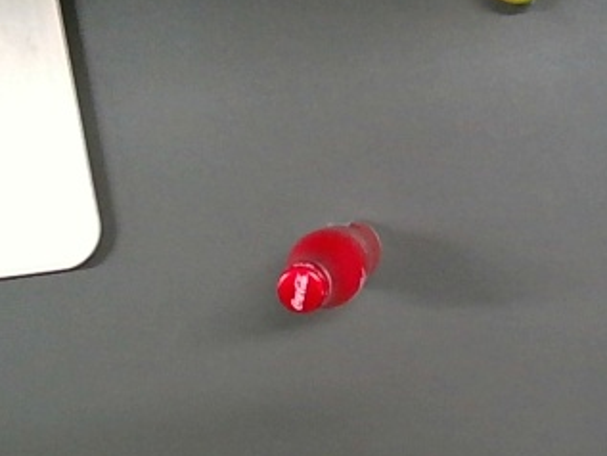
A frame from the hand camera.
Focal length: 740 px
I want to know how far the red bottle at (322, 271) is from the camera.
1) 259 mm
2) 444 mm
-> 2
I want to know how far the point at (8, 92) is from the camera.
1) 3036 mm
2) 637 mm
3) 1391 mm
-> 2
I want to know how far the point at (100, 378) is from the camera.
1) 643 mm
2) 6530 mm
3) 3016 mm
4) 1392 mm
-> 1
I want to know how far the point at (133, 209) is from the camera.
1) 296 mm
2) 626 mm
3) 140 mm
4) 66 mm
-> 2
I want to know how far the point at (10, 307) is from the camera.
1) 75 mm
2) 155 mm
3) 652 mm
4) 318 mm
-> 3
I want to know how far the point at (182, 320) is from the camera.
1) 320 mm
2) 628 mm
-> 2
